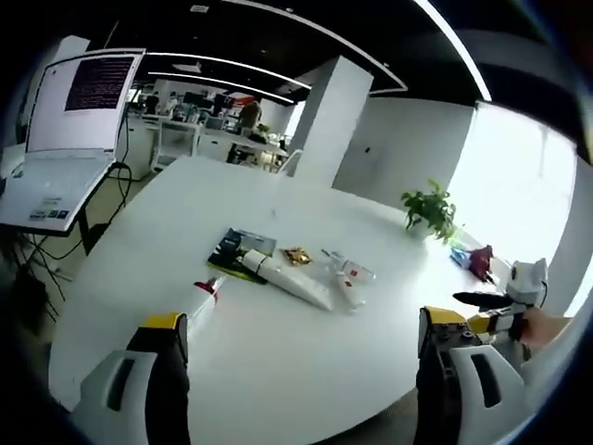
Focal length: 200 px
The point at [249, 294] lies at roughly 12 in from the camera.
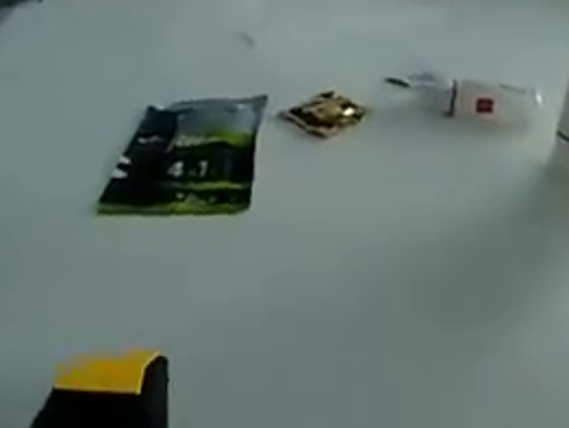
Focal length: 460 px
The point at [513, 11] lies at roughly 25 in from the camera.
